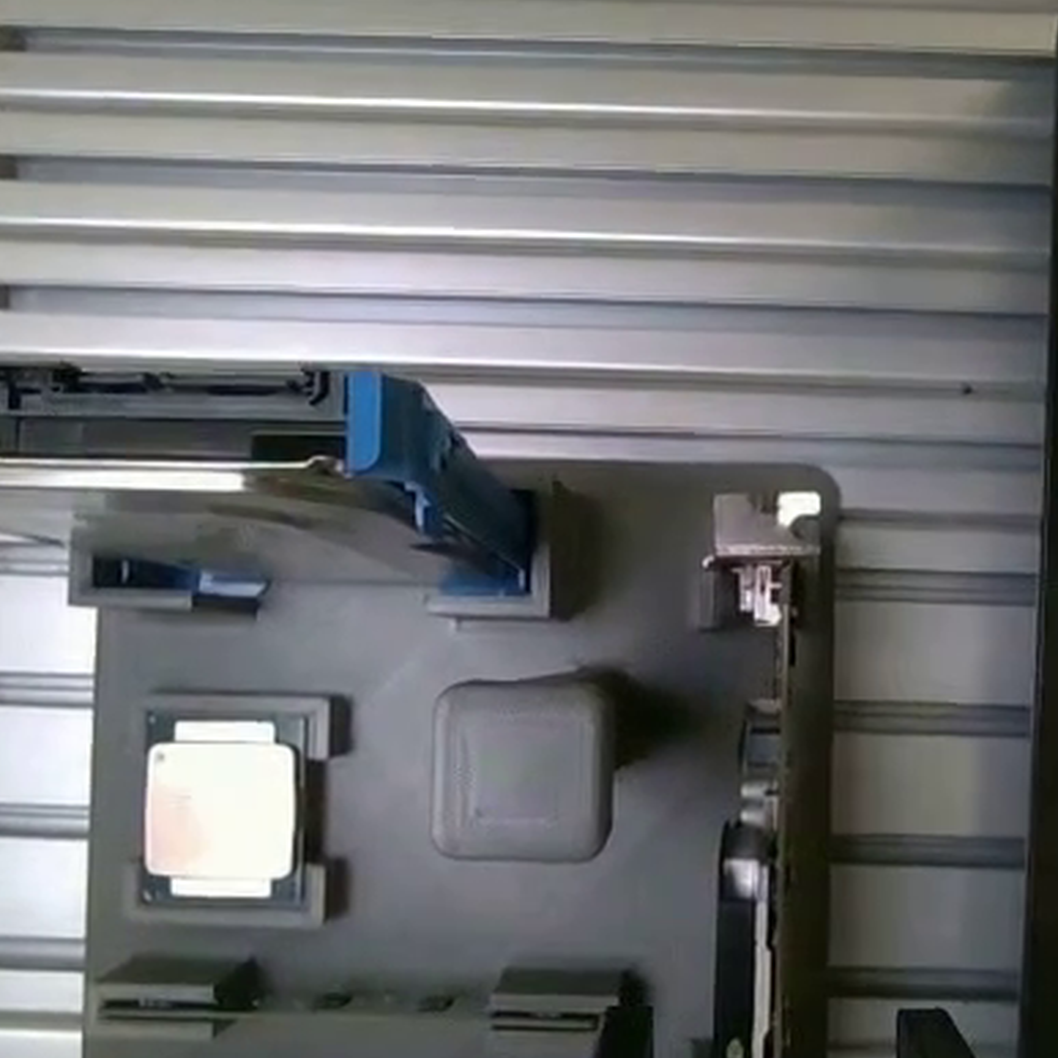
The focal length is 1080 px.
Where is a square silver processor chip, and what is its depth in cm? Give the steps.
Pixel: (222, 796)
Opposite edges: (221, 742), (221, 898)
Size in the image = 898 − 742 = 156 px
True size ≈ 4.4 cm
Distance from the camera = focal length × true size ÷ size in the image = 1080 × 4.4 ÷ 156 = 30.5 cm
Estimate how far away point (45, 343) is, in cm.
32.6
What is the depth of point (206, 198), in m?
0.327
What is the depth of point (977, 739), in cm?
31.7
